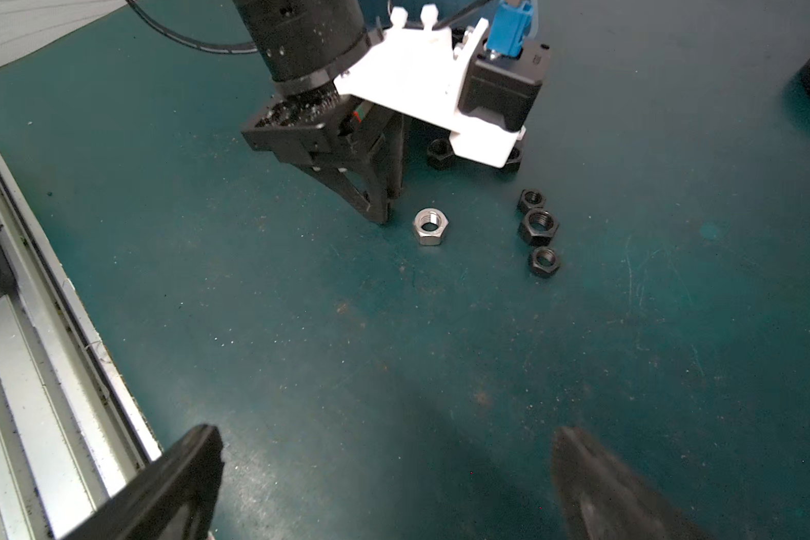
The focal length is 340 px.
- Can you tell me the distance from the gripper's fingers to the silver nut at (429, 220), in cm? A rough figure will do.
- 19cm.
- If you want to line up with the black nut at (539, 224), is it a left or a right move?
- Right.
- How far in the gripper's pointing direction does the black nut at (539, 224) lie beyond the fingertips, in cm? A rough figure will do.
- 18cm.
